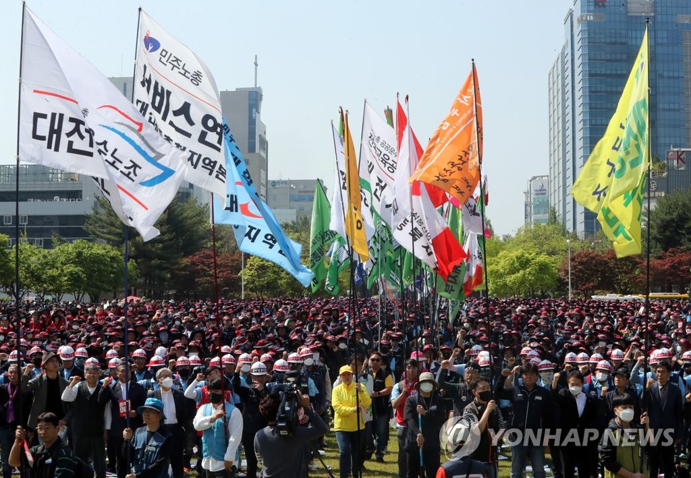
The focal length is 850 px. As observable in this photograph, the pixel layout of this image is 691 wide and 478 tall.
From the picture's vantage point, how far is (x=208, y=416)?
9.01 metres

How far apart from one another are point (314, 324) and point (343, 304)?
55.2ft

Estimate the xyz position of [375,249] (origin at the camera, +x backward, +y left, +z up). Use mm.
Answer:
(-21484, -755, -254)

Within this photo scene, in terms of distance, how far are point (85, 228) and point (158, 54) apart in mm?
65576

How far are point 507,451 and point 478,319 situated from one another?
46.5 feet

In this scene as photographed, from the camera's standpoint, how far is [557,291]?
74.6m

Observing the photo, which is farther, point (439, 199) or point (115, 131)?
point (439, 199)

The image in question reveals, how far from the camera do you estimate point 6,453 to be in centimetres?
1041

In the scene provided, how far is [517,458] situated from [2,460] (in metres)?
6.28

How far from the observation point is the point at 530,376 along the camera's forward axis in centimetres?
1009

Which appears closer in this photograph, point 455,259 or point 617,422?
point 617,422

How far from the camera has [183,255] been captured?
6875 cm

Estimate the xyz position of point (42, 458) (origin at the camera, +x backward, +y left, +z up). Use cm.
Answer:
(-693, 246, -178)

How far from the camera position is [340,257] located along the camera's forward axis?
20922 millimetres

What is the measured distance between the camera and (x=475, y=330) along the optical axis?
78.7ft

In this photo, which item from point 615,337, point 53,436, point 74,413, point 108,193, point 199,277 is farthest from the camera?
point 199,277

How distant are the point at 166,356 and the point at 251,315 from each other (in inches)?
502

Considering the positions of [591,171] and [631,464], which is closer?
[631,464]

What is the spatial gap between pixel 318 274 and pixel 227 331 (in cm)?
264

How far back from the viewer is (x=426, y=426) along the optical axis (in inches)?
378

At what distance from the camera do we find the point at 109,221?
68188mm

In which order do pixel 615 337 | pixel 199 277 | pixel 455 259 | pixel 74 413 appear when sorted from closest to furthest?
pixel 74 413, pixel 455 259, pixel 615 337, pixel 199 277

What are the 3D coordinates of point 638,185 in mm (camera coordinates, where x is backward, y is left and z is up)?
(-10836, -3716, 676)
